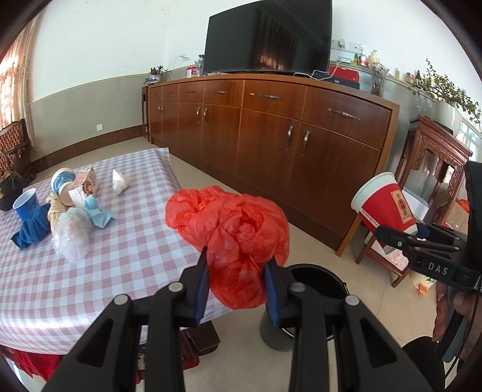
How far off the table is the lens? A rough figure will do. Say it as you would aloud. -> one hundred eighty-three millimetres
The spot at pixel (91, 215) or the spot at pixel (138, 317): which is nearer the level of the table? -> the spot at pixel (91, 215)
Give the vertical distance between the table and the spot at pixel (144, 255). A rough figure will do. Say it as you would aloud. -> zero millimetres
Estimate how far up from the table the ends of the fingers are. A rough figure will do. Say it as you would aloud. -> seventy-nine millimetres
